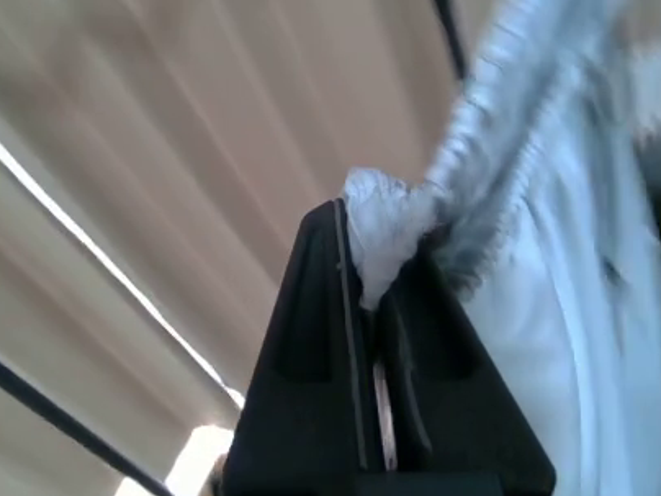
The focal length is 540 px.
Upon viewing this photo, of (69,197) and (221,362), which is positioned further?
(221,362)

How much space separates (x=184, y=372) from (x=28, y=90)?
61.5cm

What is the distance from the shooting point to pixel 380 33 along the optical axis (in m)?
0.95

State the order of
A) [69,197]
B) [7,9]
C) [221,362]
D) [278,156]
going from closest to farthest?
[7,9]
[69,197]
[278,156]
[221,362]

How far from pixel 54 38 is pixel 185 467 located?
38.38 inches

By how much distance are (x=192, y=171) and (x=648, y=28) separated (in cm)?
111.1

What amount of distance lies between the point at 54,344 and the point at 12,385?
338mm

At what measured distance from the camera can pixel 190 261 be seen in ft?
3.38

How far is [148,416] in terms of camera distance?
1.18 m

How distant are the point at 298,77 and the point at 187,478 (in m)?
0.94

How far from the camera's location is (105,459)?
2.598ft

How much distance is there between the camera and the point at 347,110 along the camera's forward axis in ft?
3.40

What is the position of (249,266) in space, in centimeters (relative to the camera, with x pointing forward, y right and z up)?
(106.5, -16.1, -3.3)

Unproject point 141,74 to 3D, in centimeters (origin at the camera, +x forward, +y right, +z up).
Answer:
(82.0, -29.1, 26.7)

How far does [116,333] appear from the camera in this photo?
102.8cm

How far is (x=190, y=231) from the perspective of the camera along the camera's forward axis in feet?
3.25

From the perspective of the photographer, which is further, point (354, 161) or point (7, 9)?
point (354, 161)

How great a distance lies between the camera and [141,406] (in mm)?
1158

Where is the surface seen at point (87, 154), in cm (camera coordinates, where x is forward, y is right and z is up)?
(84.8, -38.7, 14.9)

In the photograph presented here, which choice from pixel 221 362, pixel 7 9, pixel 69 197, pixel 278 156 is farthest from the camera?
pixel 221 362

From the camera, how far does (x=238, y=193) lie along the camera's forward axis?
1.01 metres

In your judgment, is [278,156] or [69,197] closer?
[69,197]

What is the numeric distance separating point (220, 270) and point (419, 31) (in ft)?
1.94
